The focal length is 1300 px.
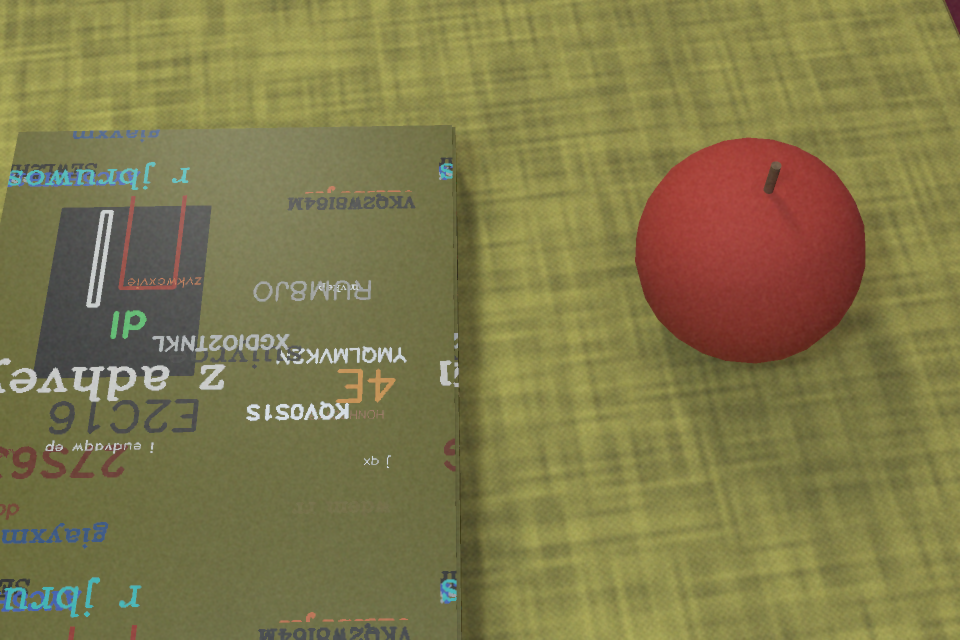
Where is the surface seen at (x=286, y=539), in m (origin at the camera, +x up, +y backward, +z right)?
(-0.054, -0.317, -0.047)

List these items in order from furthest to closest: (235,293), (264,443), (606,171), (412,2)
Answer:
1. (412,2)
2. (606,171)
3. (235,293)
4. (264,443)

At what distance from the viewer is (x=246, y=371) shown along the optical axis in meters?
0.341

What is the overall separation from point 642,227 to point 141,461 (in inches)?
5.65

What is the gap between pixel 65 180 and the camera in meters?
0.372

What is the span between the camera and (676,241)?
1.083 feet

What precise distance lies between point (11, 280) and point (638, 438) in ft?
0.580

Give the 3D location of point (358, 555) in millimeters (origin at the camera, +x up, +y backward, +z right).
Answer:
(-57, -315, -30)

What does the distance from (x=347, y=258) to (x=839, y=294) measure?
0.432ft

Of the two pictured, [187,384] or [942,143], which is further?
[942,143]

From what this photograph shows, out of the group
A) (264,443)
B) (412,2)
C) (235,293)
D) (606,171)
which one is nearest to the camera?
(264,443)

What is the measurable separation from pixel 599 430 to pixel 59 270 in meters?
0.155

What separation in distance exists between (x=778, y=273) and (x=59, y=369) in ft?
0.614

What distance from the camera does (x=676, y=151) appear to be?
1.319 feet

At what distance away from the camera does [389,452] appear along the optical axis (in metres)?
0.329

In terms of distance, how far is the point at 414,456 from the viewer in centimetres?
32.8

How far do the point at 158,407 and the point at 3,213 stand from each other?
0.262 feet

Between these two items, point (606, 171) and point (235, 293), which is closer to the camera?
point (235, 293)

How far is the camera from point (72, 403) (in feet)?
1.103

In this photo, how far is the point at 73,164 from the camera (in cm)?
37.5

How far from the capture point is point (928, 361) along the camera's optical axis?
1.197ft

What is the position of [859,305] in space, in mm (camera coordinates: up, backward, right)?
(4, -374, 109)

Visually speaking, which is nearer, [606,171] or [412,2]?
[606,171]
